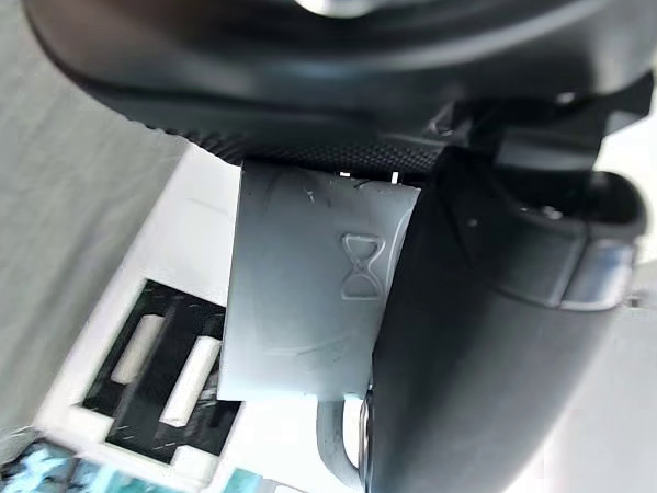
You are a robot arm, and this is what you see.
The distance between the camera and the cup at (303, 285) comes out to 8.1 centimeters.
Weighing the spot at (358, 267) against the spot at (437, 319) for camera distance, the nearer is the spot at (437, 319).
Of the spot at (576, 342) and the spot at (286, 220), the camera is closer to the spot at (576, 342).
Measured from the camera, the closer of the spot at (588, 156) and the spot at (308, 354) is the spot at (588, 156).
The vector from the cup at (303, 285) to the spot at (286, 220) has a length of 1.6 centimeters.
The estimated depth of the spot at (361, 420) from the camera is 7.9 centimeters.
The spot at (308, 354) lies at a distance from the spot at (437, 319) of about 3.7 centimeters.
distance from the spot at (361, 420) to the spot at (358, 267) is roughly 3.8 centimeters
